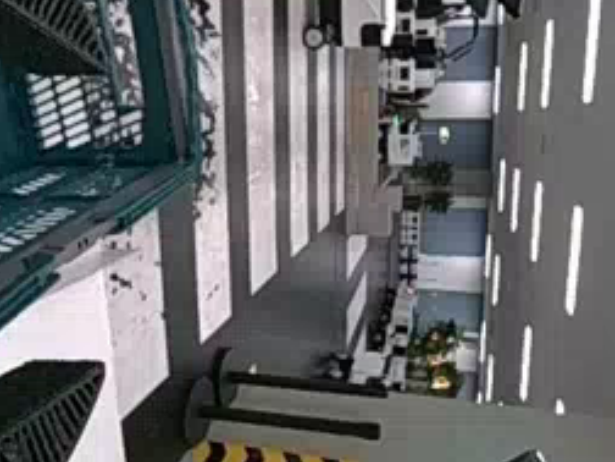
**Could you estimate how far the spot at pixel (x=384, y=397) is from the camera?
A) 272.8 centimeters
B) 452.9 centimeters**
A)

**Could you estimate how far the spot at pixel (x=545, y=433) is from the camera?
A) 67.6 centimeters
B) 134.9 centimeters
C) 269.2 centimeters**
C)

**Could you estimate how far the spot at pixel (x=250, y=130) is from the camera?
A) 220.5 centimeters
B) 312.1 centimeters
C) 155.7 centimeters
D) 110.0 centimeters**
B)

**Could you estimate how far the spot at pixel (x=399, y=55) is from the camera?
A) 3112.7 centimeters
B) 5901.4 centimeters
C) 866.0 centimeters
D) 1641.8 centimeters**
C)

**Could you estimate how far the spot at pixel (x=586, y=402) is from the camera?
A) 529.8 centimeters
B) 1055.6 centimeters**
A)

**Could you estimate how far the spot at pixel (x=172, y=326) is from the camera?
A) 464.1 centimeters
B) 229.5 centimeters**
B)

